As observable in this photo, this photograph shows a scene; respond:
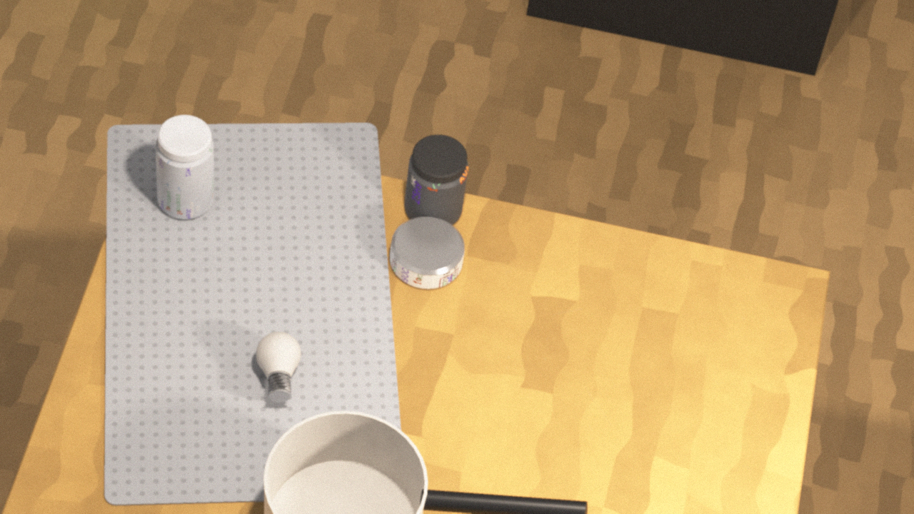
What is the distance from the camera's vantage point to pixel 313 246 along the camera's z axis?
273.1 cm

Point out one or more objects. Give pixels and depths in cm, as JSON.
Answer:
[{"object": "can", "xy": [427, 252], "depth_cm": 270.0}]

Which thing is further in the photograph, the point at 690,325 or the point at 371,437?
the point at 690,325

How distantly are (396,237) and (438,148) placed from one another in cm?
11.3

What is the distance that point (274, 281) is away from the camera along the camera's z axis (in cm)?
269.7

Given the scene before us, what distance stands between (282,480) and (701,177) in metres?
1.331

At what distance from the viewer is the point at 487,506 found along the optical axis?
2.423 m

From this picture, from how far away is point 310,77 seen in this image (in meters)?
3.724

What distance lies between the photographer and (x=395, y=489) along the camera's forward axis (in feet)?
8.340

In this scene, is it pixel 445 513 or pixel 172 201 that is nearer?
pixel 445 513

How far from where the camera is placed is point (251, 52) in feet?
12.285

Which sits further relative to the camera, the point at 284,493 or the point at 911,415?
the point at 911,415

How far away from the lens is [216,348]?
2635 mm

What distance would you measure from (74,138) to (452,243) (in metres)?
1.085

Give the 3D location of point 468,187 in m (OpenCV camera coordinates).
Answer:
(0.018, -0.107, 3.620)

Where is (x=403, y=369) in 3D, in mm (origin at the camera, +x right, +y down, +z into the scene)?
(-61, 126, 2643)

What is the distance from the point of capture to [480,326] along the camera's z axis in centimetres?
268.7

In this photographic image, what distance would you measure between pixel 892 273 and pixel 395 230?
3.748ft
